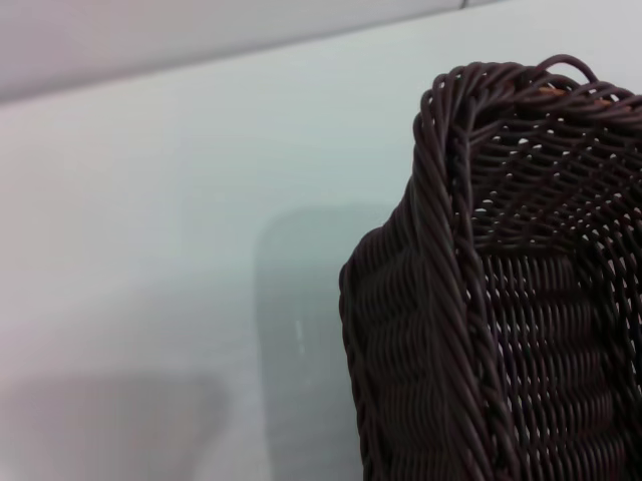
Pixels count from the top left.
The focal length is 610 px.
[request] distance camera the spot at [597, 19]
a) 21 inches b) 8 inches c) 36 inches d) 13 inches
[reply] a
[request] Tell me how far it is between the spot at [373, 15] and the spot at [245, 172].
a) 8 inches b) 5 inches c) 3 inches d) 12 inches
[reply] a
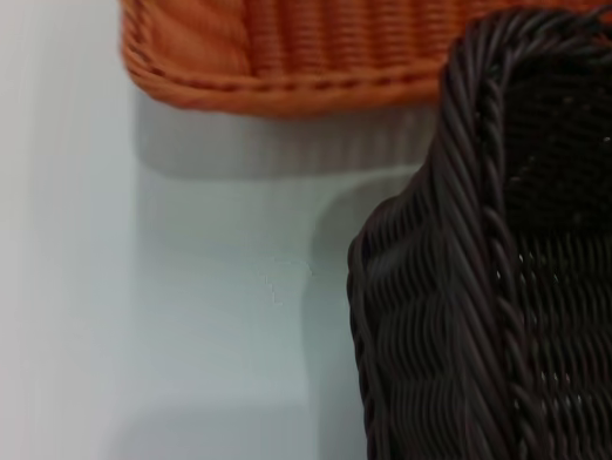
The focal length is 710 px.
[request] distance camera the orange basket at [386, 12]
a) 62 inches b) 126 inches c) 15 inches d) 30 inches
[reply] c
[request] Tell me how far it is between the spot at [293, 1] and the orange basket at [386, 12].
a) 4 inches b) 1 inch c) 2 inches
[reply] c
